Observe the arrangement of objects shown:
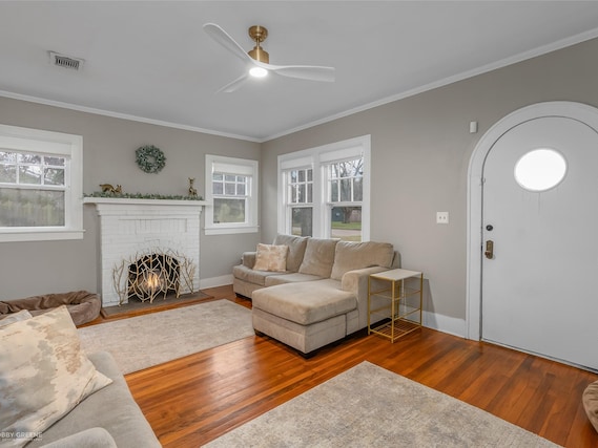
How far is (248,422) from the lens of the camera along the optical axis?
1.88 m

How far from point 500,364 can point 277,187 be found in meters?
4.03

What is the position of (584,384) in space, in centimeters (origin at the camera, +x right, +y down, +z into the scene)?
(211, 119, 226)

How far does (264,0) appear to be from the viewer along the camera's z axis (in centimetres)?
204

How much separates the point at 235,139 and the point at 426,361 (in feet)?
15.0

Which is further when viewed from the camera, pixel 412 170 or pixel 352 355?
pixel 412 170

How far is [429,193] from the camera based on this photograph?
3418 mm

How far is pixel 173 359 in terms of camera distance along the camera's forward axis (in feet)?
8.84

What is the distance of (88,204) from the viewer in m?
4.22

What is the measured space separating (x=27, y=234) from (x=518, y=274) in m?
5.41

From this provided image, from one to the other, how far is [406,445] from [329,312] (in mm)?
1239

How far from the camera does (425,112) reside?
3436 mm

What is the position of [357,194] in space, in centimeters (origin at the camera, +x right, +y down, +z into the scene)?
(83, -41, 433)

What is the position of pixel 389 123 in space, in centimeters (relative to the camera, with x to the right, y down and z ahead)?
(111, -123, 377)

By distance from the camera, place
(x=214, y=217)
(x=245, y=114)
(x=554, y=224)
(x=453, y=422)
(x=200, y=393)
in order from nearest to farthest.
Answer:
(x=453, y=422), (x=200, y=393), (x=554, y=224), (x=245, y=114), (x=214, y=217)

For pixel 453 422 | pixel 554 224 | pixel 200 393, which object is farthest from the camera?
pixel 554 224

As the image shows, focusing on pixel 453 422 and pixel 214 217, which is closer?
pixel 453 422

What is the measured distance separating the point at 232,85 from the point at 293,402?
2.48m

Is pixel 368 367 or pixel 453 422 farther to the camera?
pixel 368 367

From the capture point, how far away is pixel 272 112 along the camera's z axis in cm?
434

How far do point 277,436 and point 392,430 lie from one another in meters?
0.66

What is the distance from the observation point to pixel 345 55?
2.75 m

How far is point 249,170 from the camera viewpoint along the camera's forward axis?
5.79 metres
